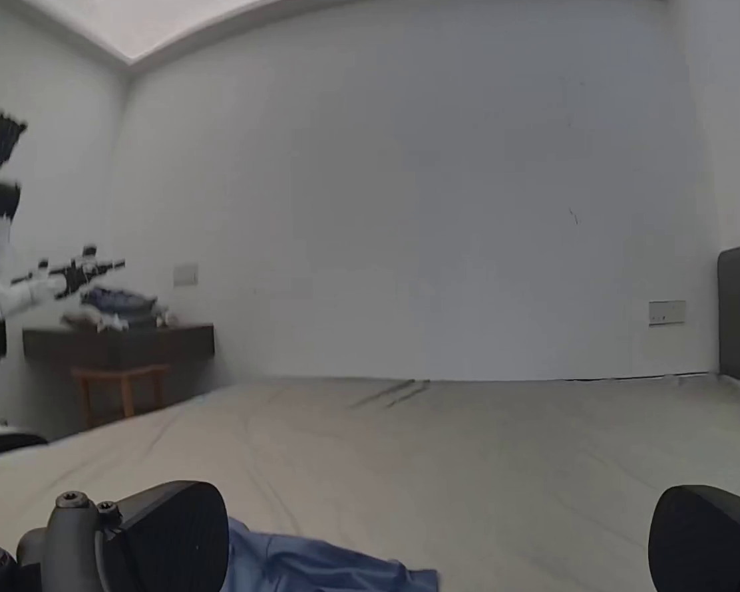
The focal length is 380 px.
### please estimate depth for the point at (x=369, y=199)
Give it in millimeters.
Somewhere near 1528 mm.

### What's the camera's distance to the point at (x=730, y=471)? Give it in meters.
The depth is 0.40 m.

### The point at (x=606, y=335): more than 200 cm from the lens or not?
No

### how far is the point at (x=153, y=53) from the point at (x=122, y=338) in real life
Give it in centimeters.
180 cm or so.

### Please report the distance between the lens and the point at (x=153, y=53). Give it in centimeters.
The camera is 183 cm from the point at (x=153, y=53).

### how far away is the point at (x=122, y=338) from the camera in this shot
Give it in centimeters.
Estimated at 124 cm.

